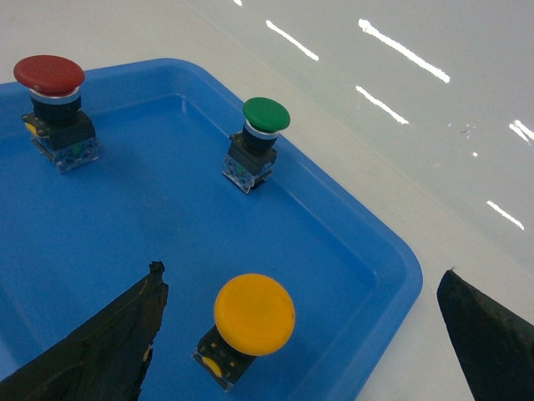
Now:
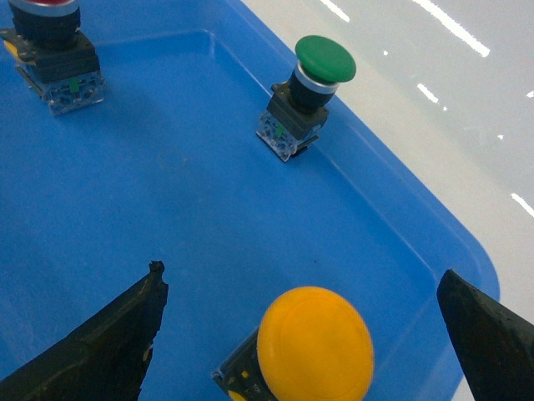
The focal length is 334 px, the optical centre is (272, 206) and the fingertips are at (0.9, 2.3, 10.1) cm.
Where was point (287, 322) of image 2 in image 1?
[233, 295]
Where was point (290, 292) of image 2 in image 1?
[236, 277]
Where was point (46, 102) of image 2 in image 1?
[55, 163]
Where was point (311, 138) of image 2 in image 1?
[266, 173]
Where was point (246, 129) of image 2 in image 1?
[214, 170]
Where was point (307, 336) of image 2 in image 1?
[247, 303]
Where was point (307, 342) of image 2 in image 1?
[247, 307]
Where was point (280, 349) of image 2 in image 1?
[228, 312]
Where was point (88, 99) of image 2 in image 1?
[87, 158]
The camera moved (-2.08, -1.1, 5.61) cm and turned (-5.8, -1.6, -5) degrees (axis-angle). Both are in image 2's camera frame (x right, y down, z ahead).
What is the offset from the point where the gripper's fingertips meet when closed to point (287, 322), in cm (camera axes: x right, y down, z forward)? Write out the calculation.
Same point in image 1: (233, 295)
Lens distortion: small
Corrected for the turn = (233, 295) rotated by (5.8, 1.6, 5) degrees = (237, 256)
Parallax in y = 256 - 322 = -66 px
Pixels from centre = 256 - 206 = 50 px
Depth = (focal length * move down - pixels from centre * move ahead) / parallax = (334 * (-1.1) - 50 * 5.61) / (-66) = (-367.4 - 280.5) / (-66) = -647.9 / (-66) = 9.8 cm
Right of the camera = (x - centre x) * depth / focal length = (287 - 272) * 9.8 / 334 = 0.4 cm
Down from the camera = (y - centre y) * depth / focal length = (322 - 206) * 9.8 / 334 = 3.4 cm
Offset = (right, down, depth) - fingertips = (0.4, 3.4, 9.8) - (0.9, 2.3, 10.1) = (-0.5, 1.1, -0.3) cm
Would closing now pinch that exact spot? yes
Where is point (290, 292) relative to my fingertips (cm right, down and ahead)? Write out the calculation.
Same point in image 1: (236, 277)
Lens distortion: small
Corrected for the turn = (236, 277) rotated by (5.8, 1.6, 5) degrees = (241, 239)
Parallax in y = 239 - 292 = -53 px
Pixels from centre = 239 - 206 = 33 px
Depth = (focal length * move down - pixels from centre * move ahead) / parallax = (334 * (-1.1) - 33 * 5.61) / (-53) = (-367.4 - 185.13) / (-53) = -552.53 / (-53) = 10.4 cm
Right of the camera = (x - centre x) * depth / focal length = (290 - 272) * 10.4 / 334 = 0.6 cm
Down from the camera = (y - centre y) * depth / focal length = (292 - 206) * 10.4 / 334 = 2.7 cm
Offset = (right, down, depth) - fingertips = (0.6, 2.7, 10.4) - (0.9, 2.3, 10.1) = (-0.3, 0.4, 0.3) cm
Would closing now pinch that exact spot? yes
